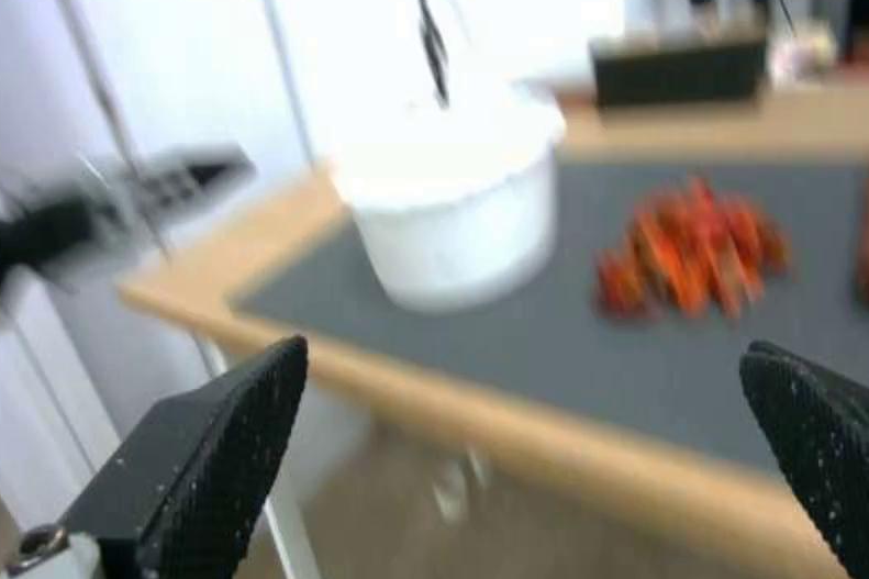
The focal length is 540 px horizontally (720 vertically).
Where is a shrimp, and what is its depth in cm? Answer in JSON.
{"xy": [690, 249], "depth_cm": 44.9}
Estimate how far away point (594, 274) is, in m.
0.482
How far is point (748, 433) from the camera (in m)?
0.308
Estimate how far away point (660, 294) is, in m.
0.432
